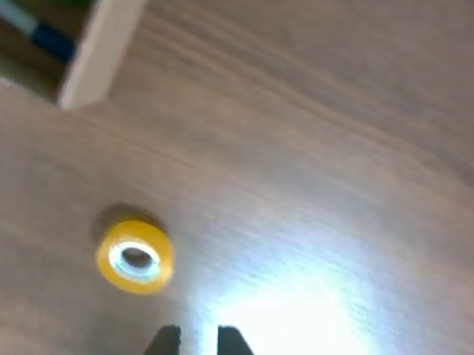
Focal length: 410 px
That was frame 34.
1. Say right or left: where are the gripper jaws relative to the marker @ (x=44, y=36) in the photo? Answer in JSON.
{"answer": "right"}
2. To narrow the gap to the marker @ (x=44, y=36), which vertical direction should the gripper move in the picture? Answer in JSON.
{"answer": "up"}
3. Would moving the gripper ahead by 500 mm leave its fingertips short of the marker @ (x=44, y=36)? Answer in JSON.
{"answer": false}
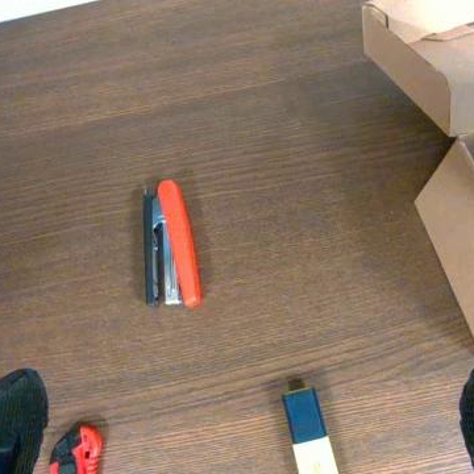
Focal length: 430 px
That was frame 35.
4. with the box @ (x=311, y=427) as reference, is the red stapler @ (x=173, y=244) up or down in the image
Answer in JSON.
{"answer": "up"}
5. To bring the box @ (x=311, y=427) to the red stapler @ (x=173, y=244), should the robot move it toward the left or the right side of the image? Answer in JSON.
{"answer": "left"}
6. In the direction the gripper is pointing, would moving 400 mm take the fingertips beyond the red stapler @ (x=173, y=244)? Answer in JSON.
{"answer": true}
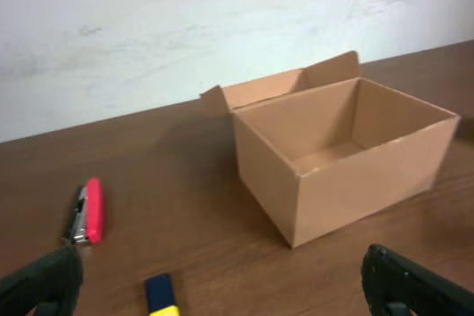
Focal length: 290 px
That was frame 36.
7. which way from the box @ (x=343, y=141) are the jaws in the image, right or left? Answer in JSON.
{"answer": "left"}
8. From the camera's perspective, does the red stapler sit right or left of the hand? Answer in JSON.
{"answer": "left"}
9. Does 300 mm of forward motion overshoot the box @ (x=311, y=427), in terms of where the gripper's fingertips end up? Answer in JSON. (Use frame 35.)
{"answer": true}
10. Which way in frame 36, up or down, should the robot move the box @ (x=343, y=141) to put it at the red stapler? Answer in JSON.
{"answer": "down"}
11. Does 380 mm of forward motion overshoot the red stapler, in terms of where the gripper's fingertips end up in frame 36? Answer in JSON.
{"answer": true}
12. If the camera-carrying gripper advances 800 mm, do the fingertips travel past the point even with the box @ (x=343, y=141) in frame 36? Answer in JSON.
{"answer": true}
